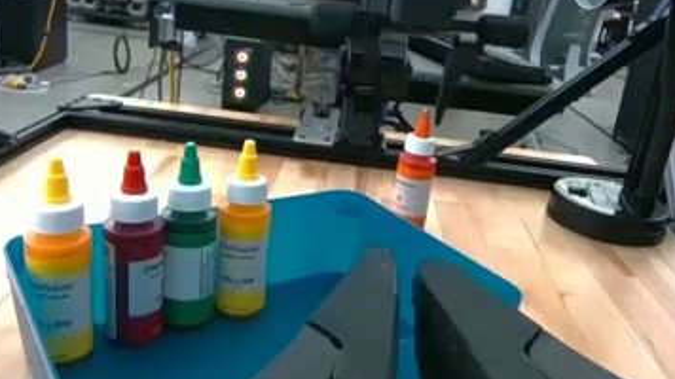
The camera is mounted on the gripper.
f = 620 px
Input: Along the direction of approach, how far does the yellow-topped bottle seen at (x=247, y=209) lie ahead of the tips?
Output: Along the tool axis, the yellow-topped bottle seen at (x=247, y=209) sits beyond the tool tip by 0.283 m.
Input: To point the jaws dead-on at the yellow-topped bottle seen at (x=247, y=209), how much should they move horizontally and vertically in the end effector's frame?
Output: To line the gripper up with the yellow-topped bottle seen at (x=247, y=209) in its own frame, it should move 0.084 m left and 0.109 m down.
